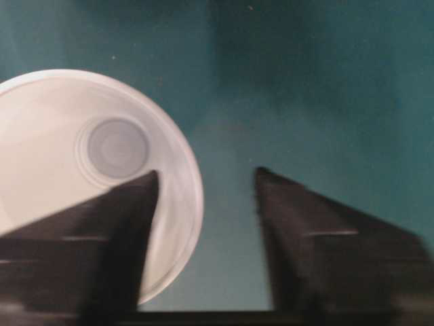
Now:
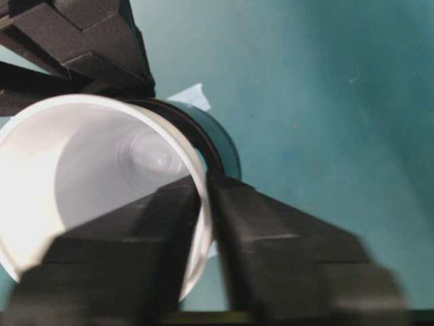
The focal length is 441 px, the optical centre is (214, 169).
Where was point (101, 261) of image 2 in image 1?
on the gripper
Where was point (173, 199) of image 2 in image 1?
on the gripper
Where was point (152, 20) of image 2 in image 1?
out of view
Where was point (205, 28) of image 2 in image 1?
out of view
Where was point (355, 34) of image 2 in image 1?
out of view
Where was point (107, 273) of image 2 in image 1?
on the gripper
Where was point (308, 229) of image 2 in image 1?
on the gripper
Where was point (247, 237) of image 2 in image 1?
on the gripper
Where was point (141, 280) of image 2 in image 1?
on the gripper
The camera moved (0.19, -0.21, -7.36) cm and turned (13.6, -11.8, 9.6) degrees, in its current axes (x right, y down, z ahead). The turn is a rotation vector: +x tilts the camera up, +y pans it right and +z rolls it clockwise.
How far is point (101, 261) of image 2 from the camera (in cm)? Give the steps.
Match in image 1: it moves with the camera, so can't triangulate
Depth by eye ≈ 8.1 cm
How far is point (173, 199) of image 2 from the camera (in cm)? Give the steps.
Match in image 1: it moves with the camera, so can't triangulate
Depth by eye ≈ 11.7 cm
